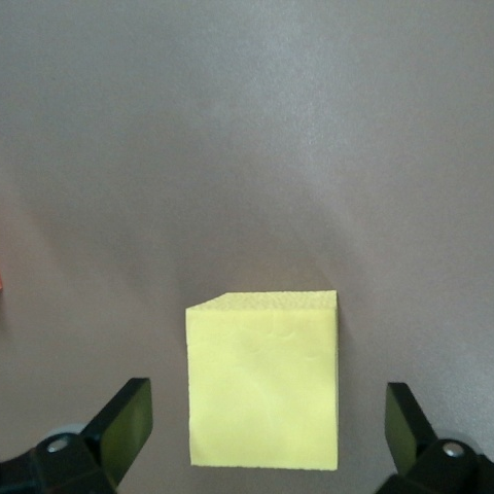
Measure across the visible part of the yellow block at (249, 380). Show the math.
Physical size ≈ 5.9 cm
Edges: (189, 380), (337, 380)
Size in the image = 337 − 189 = 148 px
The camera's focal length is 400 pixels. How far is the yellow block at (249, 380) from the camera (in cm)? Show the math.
Depth = focal length × physical size ÷ size in the image = 400 × 5.9 ÷ 148 = 15.9 cm
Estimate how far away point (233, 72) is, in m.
0.214
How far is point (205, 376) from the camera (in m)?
0.159
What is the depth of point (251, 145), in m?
0.214
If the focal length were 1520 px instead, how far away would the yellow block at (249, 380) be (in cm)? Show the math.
Depth = focal length × physical size ÷ size in the image = 1520 × 5.9 ÷ 148 = 60.6 cm
